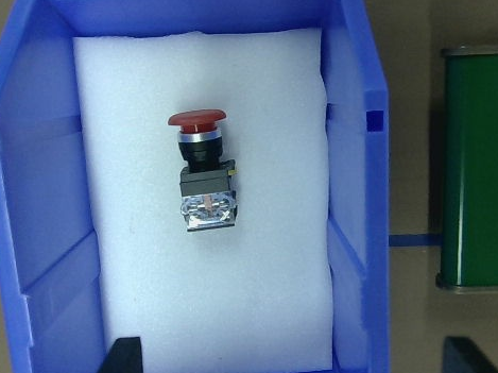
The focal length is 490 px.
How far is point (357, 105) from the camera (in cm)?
25.3
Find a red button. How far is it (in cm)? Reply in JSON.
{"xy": [200, 120], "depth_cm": 31.0}
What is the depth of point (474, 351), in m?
0.133
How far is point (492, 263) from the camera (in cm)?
32.6
